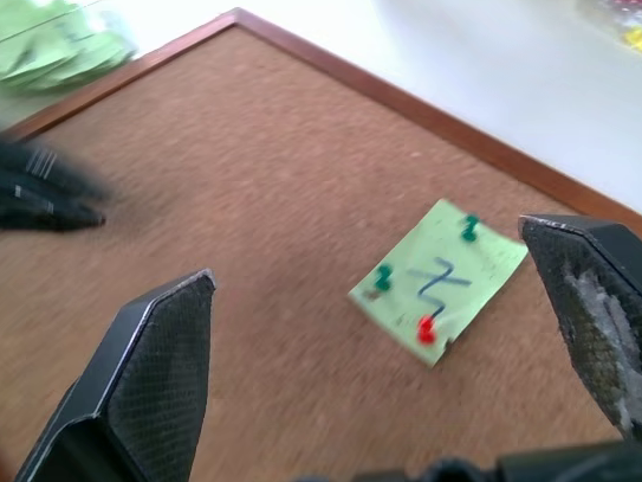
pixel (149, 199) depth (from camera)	258 millimetres
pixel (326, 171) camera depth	271 millimetres
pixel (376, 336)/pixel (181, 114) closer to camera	pixel (376, 336)
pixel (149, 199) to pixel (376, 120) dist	147 millimetres
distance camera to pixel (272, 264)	233 millimetres
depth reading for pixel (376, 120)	297 millimetres
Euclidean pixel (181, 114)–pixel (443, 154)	169 millimetres
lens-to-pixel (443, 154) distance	279 millimetres
